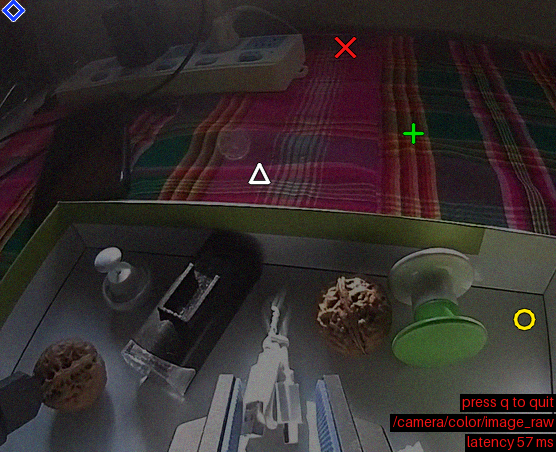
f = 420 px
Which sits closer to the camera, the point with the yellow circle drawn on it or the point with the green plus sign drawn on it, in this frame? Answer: point with the yellow circle drawn on it
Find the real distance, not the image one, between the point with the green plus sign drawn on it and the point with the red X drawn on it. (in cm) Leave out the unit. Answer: 16.7
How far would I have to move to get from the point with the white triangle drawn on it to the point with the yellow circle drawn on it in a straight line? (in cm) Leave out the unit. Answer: 15.8
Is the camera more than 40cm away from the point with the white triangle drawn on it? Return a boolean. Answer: False
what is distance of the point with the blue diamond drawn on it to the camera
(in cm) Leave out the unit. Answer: 39.5
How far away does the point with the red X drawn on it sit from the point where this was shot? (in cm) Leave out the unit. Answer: 37.4
